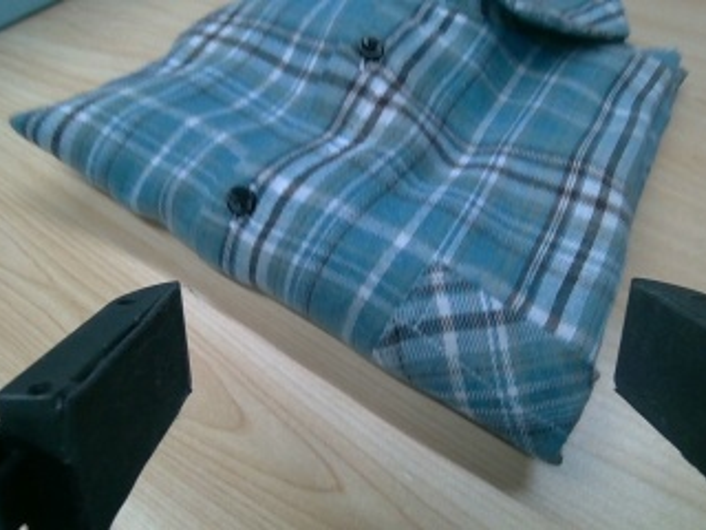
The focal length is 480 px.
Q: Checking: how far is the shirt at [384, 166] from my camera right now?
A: 0.182 metres
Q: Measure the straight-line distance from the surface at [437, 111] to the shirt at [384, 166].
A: 0.048 metres
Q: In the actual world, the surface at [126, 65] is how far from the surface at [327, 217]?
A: 0.209 metres
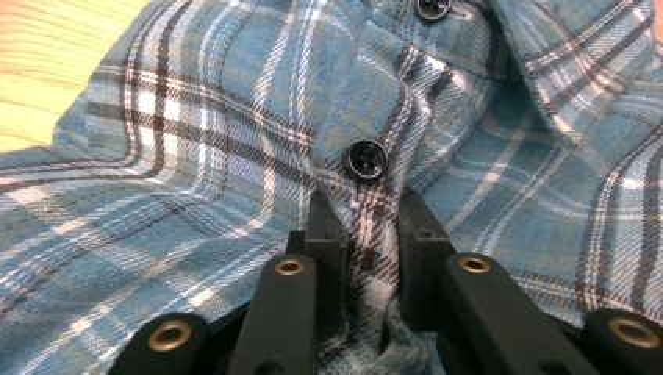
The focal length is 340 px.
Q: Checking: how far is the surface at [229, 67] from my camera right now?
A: 0.111 metres
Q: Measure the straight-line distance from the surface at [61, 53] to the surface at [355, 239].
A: 0.184 metres
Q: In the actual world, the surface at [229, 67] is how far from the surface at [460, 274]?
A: 0.093 metres
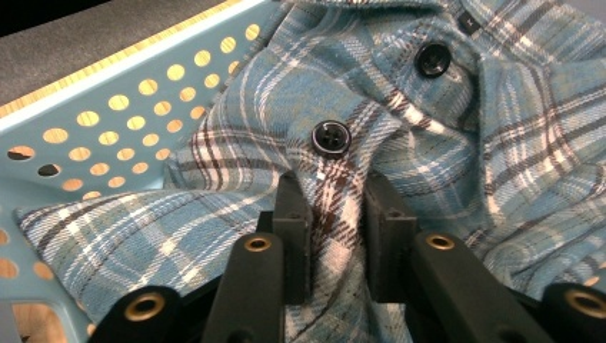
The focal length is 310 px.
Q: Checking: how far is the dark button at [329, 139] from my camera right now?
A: 0.071 metres
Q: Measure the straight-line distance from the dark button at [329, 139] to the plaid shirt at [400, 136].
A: 0.022 metres
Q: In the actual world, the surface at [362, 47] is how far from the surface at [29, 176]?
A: 0.159 metres
